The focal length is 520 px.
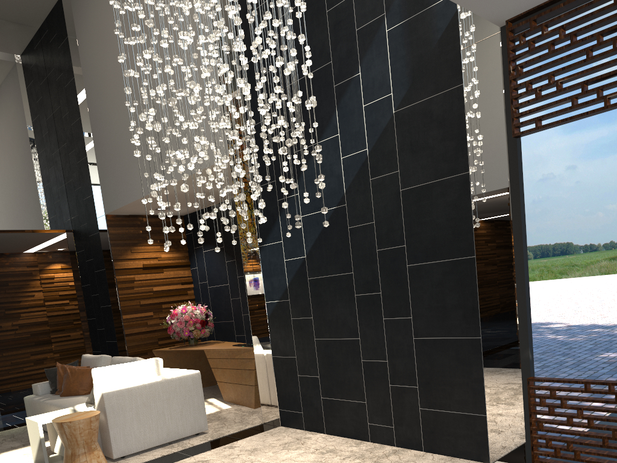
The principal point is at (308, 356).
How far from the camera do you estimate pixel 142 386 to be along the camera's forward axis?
496cm

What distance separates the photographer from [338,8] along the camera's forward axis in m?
4.00

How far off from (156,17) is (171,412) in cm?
441

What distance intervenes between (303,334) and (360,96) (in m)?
2.07

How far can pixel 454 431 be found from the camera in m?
3.90

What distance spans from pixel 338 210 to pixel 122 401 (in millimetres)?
2617

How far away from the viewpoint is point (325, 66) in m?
4.20

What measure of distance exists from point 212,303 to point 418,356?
4967mm

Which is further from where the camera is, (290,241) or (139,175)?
(139,175)

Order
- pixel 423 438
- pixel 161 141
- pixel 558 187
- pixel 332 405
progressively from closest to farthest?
pixel 558 187 → pixel 423 438 → pixel 332 405 → pixel 161 141

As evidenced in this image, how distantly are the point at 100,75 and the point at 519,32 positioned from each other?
5942 millimetres

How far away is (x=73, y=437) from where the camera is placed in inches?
173

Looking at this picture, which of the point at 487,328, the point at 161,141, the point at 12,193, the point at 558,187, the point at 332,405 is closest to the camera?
the point at 558,187

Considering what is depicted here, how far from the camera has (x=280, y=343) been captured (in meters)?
5.20

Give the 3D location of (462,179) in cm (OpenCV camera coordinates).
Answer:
(104, -119, 351)

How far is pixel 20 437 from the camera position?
625 cm

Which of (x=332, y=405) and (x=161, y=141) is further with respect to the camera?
(x=161, y=141)

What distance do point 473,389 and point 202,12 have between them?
130 inches

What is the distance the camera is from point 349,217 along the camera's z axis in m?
4.28

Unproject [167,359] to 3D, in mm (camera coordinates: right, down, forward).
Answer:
(-2162, 40, 7985)

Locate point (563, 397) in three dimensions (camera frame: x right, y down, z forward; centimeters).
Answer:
(155, 25, 316)

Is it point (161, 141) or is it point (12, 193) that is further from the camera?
point (12, 193)

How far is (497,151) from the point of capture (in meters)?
3.31
